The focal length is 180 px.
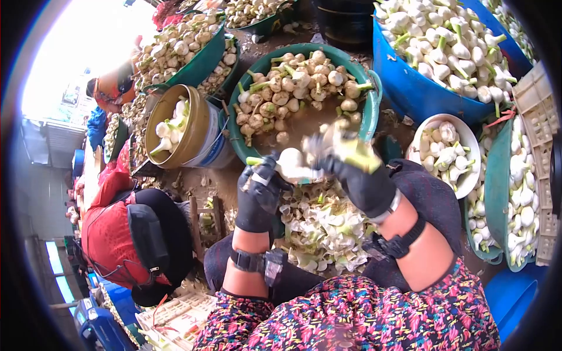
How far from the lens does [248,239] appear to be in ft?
0.920

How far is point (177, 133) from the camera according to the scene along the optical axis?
552 mm

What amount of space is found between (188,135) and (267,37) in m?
0.806

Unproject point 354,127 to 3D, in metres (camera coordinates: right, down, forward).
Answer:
(0.228, -0.167, 0.598)

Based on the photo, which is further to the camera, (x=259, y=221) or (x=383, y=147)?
(x=383, y=147)

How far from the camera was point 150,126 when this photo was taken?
0.553m

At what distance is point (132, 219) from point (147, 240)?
90 mm

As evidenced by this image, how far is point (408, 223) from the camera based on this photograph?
19.2 cm

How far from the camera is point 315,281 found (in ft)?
1.394

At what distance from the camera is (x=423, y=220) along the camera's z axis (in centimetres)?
19.5

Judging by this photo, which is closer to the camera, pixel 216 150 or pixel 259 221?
pixel 259 221

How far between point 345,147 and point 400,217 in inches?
4.56

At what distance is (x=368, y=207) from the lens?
0.213 meters

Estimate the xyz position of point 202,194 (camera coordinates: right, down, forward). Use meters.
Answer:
(-0.463, 0.106, 0.865)

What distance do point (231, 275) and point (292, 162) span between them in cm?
22.4

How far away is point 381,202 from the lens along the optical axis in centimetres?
20.4

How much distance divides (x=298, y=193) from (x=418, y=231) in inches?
21.03

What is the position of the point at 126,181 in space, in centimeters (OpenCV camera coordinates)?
(-82.8, 3.4, 62.8)

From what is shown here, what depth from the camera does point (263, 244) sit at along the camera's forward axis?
0.977ft

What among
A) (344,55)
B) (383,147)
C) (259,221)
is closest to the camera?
(259,221)

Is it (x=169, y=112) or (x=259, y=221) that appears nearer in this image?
(x=259, y=221)

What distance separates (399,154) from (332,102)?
0.314 metres

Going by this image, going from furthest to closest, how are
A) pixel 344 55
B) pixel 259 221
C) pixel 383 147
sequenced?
1. pixel 383 147
2. pixel 344 55
3. pixel 259 221
